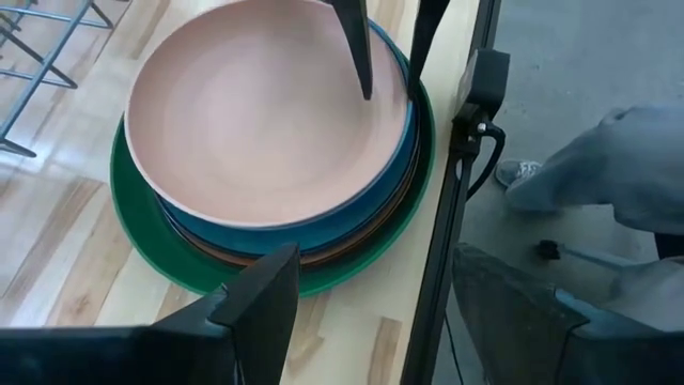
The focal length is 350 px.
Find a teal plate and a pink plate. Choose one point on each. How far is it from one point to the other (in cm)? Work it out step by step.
Teal plate: pixel (179, 261), depth ≈ 24.4 cm
Pink plate: pixel (262, 142), depth ≈ 25.6 cm
Gap in the image plane ≈ 10.3 cm
Depth gap = 25.6 - 24.4 = 1.2 cm
Total distance = √(gap in the image plane² + depth gap²) = √(10.3² + 1.2²) = 10.4 cm
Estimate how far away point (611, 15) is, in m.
1.289
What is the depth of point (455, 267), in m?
0.102
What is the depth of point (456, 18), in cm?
33.4
